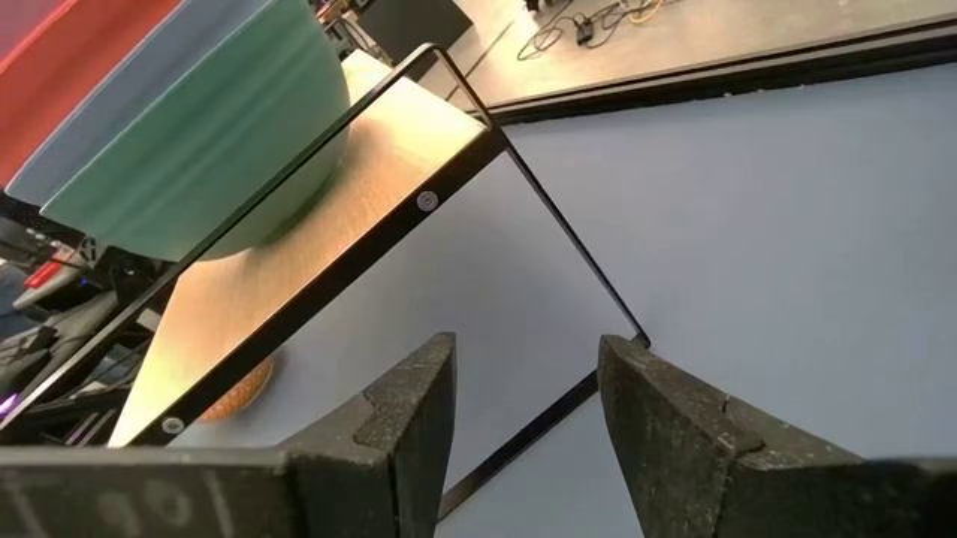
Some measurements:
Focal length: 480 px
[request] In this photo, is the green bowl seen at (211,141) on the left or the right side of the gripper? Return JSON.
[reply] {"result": "left"}
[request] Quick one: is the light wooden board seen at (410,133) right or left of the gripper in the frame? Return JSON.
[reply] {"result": "left"}
